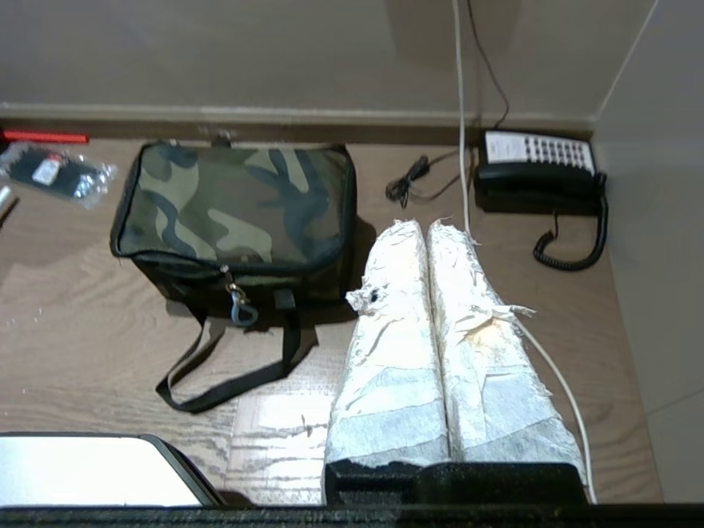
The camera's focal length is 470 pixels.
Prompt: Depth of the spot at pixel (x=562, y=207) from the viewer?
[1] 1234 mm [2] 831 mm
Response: [2] 831 mm

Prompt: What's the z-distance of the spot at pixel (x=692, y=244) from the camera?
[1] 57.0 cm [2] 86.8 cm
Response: [1] 57.0 cm

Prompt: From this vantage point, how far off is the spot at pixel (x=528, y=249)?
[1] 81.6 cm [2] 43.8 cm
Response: [1] 81.6 cm

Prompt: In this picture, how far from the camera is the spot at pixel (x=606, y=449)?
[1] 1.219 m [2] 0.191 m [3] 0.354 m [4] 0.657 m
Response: [4] 0.657 m

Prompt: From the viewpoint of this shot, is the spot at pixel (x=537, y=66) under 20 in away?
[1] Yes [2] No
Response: [2] No

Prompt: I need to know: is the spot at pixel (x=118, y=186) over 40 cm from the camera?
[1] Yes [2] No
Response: [1] Yes

